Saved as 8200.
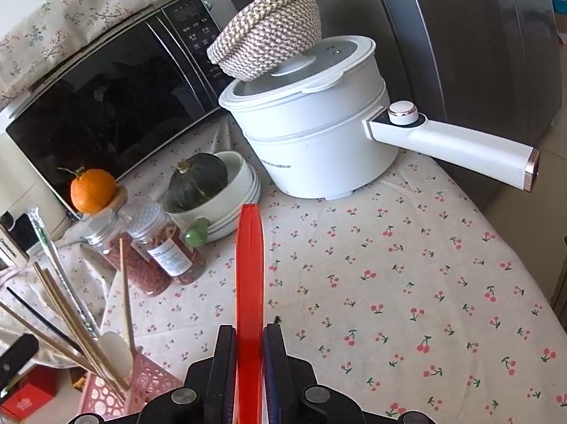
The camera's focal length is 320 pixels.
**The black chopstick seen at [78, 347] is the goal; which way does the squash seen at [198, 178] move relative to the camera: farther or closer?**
closer

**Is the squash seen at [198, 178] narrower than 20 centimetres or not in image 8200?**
yes

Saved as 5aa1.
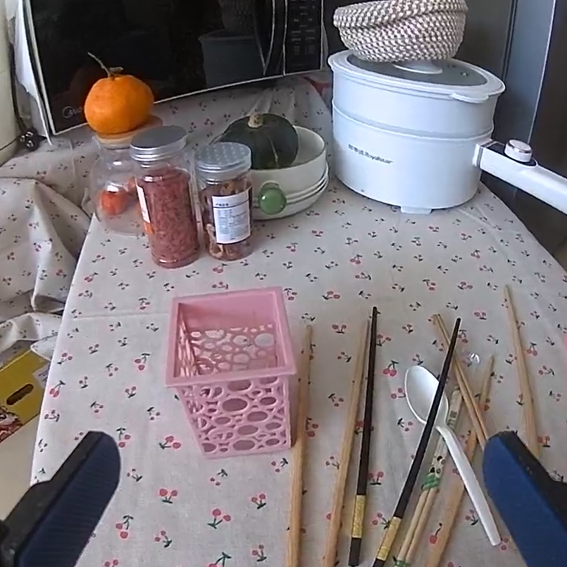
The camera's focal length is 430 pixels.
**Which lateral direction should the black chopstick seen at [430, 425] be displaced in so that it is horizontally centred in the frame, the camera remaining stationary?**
left

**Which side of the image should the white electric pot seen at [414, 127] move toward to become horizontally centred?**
left

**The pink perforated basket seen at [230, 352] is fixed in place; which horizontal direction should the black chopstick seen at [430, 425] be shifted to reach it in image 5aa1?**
left

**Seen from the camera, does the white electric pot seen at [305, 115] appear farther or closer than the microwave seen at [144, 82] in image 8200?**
closer

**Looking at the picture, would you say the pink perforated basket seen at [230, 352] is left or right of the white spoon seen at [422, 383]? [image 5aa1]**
left

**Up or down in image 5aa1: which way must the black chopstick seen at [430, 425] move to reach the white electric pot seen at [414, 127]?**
up

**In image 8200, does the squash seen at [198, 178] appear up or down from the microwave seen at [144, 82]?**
down

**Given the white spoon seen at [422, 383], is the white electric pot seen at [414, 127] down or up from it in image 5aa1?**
up

